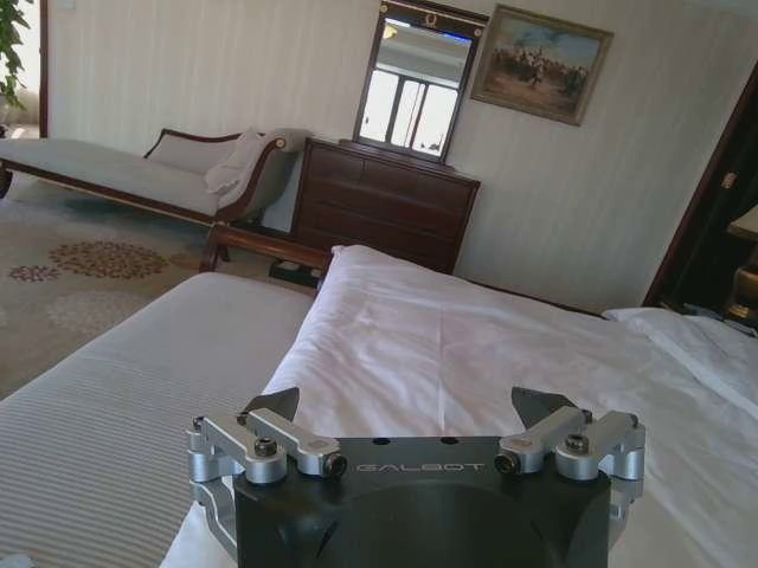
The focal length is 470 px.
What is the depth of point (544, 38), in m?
3.12
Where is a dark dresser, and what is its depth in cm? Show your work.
Position in the image: (400, 206)
Edges: (300, 189), (467, 220)
Span in pixels = sqrt((467 - 300)**2 + (220 - 189)**2) = 170 px
Physical span ~ 112.6 cm
Depth = focal length * physical span / span in pixels = 470 * 112.6 / 170 = 311.3 cm
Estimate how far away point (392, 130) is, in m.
3.37
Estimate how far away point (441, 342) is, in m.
1.11
